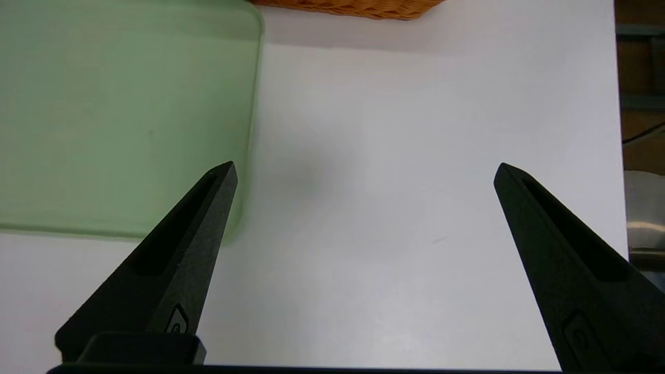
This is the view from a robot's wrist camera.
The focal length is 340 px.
How far does the camera sit from the point at x=550, y=109?
=> 388 millimetres
Could you estimate how far the point at x=101, y=328 is from the camera?
=> 65 millimetres
Less than 200 millimetres from the camera: is that where the point at x=109, y=195 is? (Y/N)
=> N
Okay, how far behind the point at x=550, y=255 does the point at x=413, y=229 sit?
=> 261 millimetres
Let me check the distance from the point at x=39, y=326 to the point at x=101, y=328.
=> 360 millimetres
